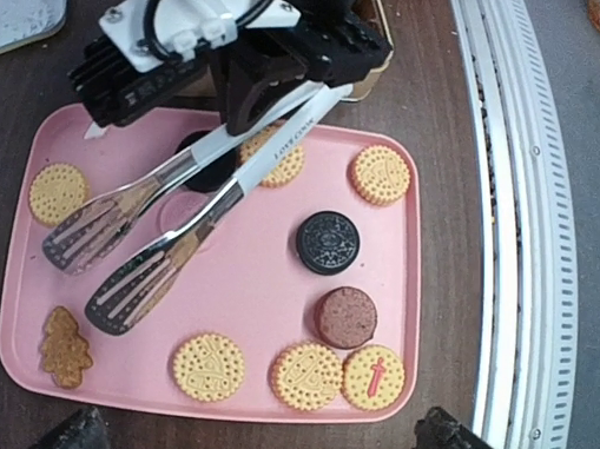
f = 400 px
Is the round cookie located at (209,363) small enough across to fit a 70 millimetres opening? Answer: Yes.
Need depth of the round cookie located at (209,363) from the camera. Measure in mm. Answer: Looks like 252 millimetres.
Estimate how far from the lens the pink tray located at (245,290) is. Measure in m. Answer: I'd estimate 0.276 metres.
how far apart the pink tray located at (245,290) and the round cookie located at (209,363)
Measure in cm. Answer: About 5.7 centimetres, straight-line.
